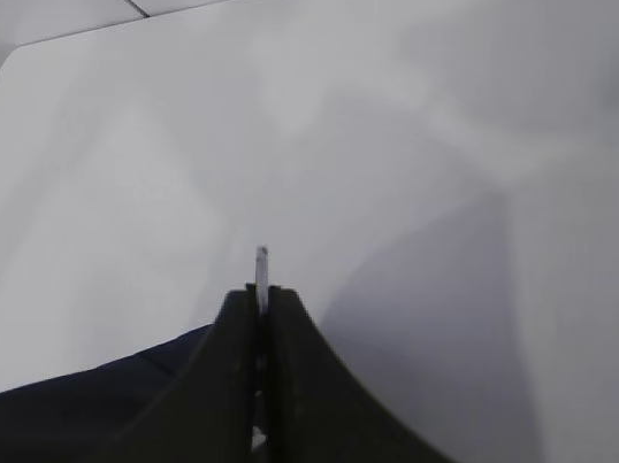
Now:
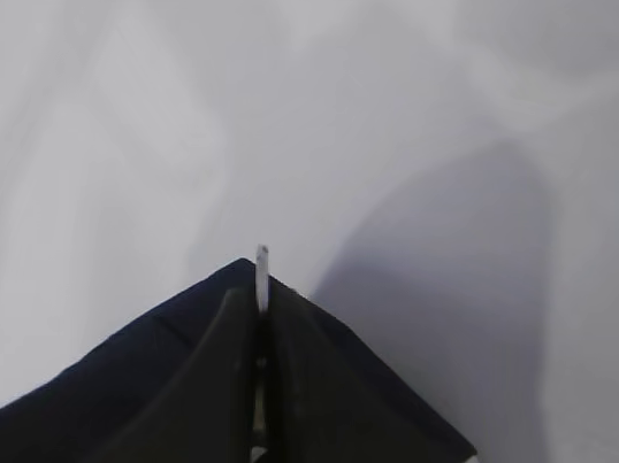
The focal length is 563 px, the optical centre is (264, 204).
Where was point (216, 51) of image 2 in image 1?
[214, 151]
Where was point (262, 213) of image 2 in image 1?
hidden
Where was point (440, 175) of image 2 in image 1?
[420, 262]
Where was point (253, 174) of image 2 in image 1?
[249, 262]
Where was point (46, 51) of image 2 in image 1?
[50, 149]
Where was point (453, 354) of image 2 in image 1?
[441, 429]
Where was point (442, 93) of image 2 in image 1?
[418, 191]
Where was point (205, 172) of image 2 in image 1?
[203, 261]
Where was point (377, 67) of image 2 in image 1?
[361, 168]
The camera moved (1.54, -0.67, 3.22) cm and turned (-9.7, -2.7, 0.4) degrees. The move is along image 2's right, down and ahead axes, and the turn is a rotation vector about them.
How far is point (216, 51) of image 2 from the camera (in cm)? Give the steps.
Same point in image 1: (214, 151)
Lens distortion: small
Without the rotation = (214, 151) rotated by (9.7, 2.7, -0.4) degrees = (239, 53)
Disparity in x = 239 - 216 = 23 px
Pixels from centre = 239 - 264 = -25 px
Depth = (focal length * move right - pixels from centre * move ahead) / disparity = (563 * 1.54 - (-25) * 3.22) / 23 = (867.02 - (-80.5)) / 23 = 947.52 / 23 = 41.2 cm
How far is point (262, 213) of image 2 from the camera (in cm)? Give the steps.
Same point in image 1: hidden, so can't triangulate
Estimated depth: about 35.0 cm
